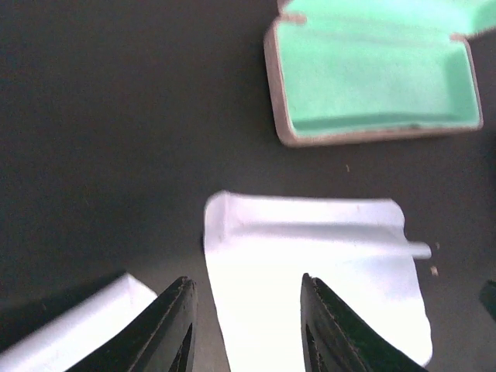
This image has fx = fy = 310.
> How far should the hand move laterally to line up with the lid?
right: 143 mm
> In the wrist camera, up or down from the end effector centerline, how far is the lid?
up: 87 mm
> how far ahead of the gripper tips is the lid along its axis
approx. 162 mm
